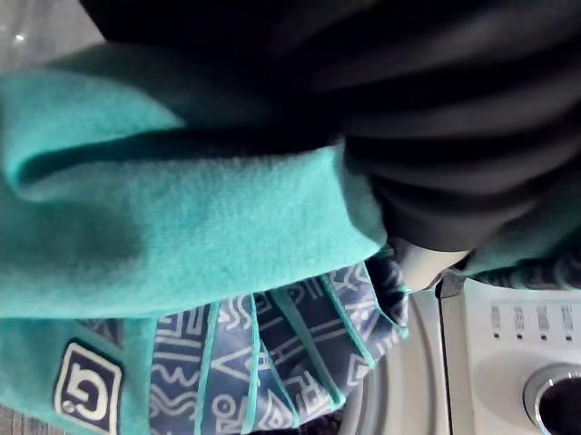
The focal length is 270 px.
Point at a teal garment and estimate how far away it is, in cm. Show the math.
Location: (133, 217)
Edges: (192, 60), (192, 305)
Size in pixels = 305 − 60 = 245 px
Actual size ≈ 6.2 cm
Depth = focal length × actual size / size in pixels = 270 × 6.2 / 245 = 6.8 cm
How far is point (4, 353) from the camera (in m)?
0.071
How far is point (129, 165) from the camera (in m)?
0.066
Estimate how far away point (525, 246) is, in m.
0.094
